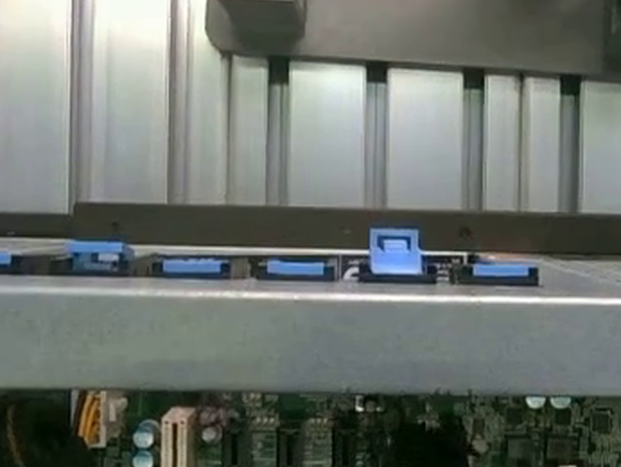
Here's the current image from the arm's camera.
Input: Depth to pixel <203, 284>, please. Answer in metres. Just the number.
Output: 0.129
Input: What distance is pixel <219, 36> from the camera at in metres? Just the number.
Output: 0.284
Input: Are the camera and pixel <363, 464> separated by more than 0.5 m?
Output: Nope.
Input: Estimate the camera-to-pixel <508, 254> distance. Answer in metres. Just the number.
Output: 0.264
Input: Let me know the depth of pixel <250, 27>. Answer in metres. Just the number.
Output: 0.275
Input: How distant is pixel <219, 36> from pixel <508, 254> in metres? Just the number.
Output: 0.142
